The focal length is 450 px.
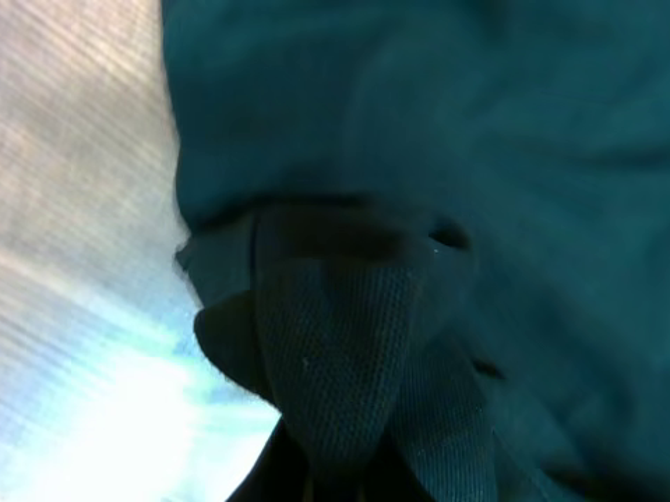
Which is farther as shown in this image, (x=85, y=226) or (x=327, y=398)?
(x=85, y=226)

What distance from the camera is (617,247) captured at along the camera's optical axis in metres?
0.197

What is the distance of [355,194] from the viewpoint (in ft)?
0.658

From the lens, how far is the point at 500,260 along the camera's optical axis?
0.198m

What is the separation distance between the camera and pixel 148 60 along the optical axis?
0.195 m

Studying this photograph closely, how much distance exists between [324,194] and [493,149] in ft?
0.243

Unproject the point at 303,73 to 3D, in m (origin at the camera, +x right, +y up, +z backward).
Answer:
(-0.013, 0.072, -0.184)

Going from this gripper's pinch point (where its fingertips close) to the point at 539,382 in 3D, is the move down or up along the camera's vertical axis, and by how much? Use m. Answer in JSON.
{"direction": "down", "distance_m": 0.027}

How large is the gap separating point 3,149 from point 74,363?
0.101 metres

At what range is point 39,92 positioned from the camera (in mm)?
195

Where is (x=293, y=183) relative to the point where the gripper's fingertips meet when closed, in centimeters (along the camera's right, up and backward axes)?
(-1.8, 6.4, -10.4)

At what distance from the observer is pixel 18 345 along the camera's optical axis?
0.694 feet

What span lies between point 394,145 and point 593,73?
8.7 centimetres

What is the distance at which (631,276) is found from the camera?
7.85 inches

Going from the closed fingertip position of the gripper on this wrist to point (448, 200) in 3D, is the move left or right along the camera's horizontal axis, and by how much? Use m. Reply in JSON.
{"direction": "right", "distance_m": 0.048}

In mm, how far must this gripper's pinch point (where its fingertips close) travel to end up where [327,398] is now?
24

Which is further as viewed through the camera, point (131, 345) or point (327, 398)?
point (131, 345)

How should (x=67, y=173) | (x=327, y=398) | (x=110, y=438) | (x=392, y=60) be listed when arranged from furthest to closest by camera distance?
(x=110, y=438) > (x=67, y=173) > (x=392, y=60) > (x=327, y=398)

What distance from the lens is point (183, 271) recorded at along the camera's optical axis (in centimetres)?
20.9

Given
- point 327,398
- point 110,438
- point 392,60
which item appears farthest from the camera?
point 110,438

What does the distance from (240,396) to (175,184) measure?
106mm

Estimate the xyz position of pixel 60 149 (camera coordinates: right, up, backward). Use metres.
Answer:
(-0.120, 0.044, -0.199)

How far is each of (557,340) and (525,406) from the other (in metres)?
0.034

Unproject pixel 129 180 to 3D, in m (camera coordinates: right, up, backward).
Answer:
(-0.092, 0.031, -0.203)

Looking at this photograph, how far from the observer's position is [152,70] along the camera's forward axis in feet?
0.643

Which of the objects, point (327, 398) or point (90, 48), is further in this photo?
point (90, 48)

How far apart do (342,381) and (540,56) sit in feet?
0.552
